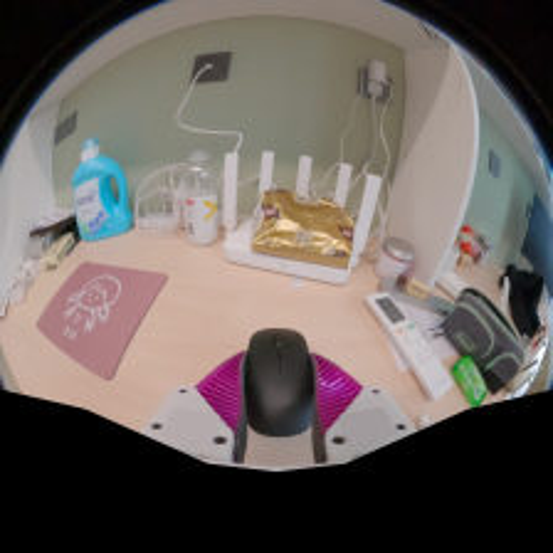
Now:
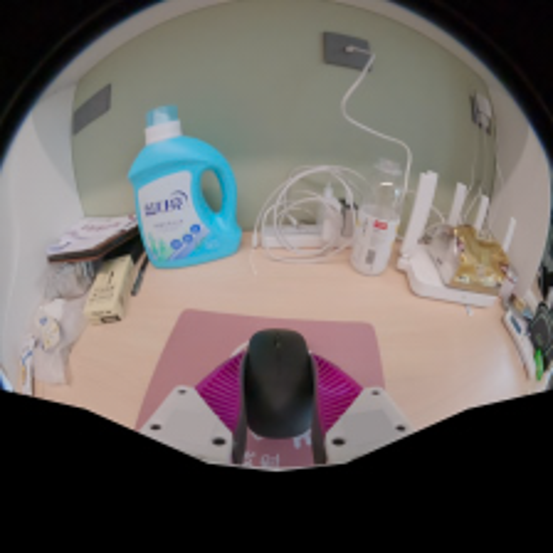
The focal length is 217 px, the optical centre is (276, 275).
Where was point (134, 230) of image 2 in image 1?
[77, 216]
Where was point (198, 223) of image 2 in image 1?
[102, 210]
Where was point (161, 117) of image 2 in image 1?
[90, 144]
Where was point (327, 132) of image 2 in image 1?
[188, 138]
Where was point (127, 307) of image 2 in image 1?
[61, 261]
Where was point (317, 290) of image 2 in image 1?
[152, 253]
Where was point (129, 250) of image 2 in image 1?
[73, 229]
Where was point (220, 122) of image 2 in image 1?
[127, 141]
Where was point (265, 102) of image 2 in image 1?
[151, 124]
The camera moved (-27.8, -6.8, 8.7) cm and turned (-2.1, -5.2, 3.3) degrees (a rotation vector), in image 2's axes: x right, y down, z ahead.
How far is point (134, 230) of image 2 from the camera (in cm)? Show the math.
Match in image 1: (77, 216)
Lens distortion: too large to triangulate
Estimated depth ≈ 35.4 cm
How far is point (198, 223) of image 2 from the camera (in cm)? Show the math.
Match in image 1: (102, 210)
Lens distortion: too large to triangulate
Estimated depth ≈ 32.4 cm
